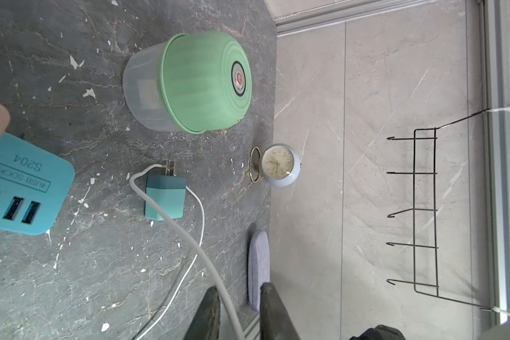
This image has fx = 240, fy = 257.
Q1. How long is the mint green grinder near (185, 78) in reality in inches?
A1. 4.9 inches

Q2. Estimate the true distance between the mint green grinder near (185, 78) and the blue power strip near (6, 193). [inches]
A2. 5.4 inches

